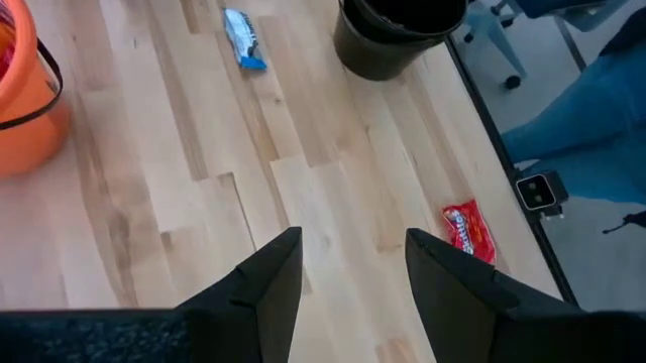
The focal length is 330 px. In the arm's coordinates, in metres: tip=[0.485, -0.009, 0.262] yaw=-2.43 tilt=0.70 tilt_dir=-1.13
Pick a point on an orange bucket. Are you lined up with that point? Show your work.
Orange bucket: pixel (34, 111)
Spot straight below the gripper: (283, 276)
Gap right in the image ≈ -0.197 m
Gap up in the image ≈ 0.109 m
Image right, in the arm's axes = (cos(yaw), sin(yaw)) = (cos(-2.43), sin(-2.43)) = (-0.757, -0.653)
Image up, in the arm's axes = (-sin(yaw), cos(yaw)) = (0.653, -0.757)
Move = gap right × image right + gap up × image up = -0.197 × (-0.757, -0.653) + 0.109 × (0.653, -0.757) = (0.220, 0.046) m
New position = tip + move = (0.485, -0.009) + (0.220, 0.046) = (0.705, 0.037) m
Length of the move = √(0.220² + 0.046²) = 0.225 m
Lined up (within 0.02 m)? 0.225 ≥ 0.02, so no
